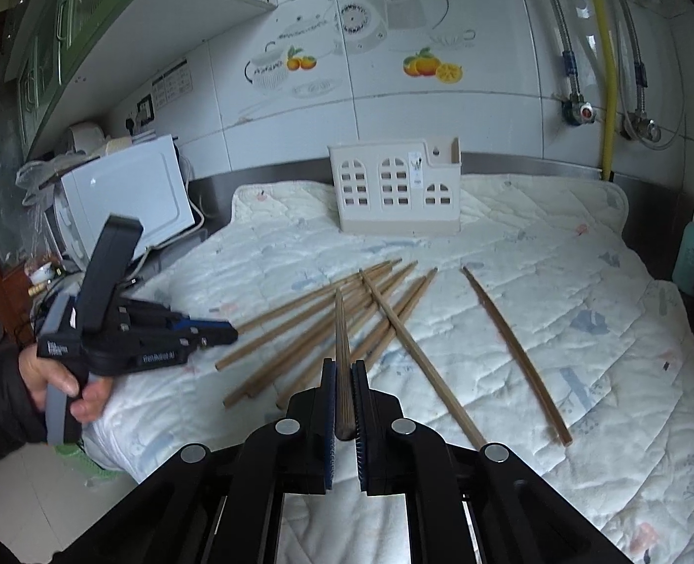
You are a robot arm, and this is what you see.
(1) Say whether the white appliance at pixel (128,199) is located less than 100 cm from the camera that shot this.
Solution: yes
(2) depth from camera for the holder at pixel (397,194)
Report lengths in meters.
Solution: 0.424 m
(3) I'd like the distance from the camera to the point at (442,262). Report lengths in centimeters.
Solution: 36.3 cm
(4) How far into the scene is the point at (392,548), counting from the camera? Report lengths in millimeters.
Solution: 108 mm
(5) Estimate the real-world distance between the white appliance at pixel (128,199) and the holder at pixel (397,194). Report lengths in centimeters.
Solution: 54.7 cm
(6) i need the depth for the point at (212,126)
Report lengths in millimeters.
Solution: 615 mm
